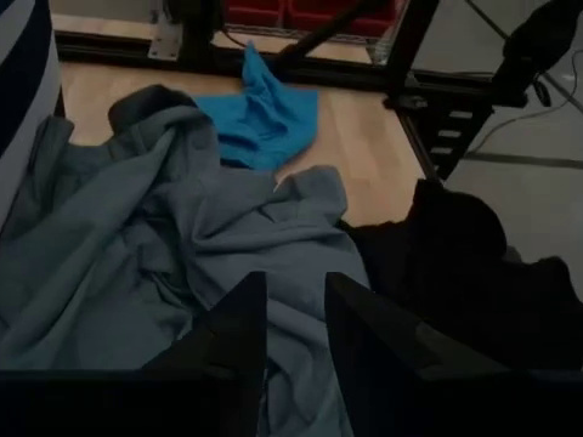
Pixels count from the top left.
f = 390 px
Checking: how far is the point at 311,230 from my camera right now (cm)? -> roughly 35.7 cm
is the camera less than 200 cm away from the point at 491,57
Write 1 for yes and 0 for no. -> 0
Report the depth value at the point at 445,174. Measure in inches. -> roughly 35.8 in
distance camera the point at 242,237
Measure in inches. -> roughly 13.4 in
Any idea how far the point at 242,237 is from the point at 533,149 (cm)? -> roughly 234.9 cm
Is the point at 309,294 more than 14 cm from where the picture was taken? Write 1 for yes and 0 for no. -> 1
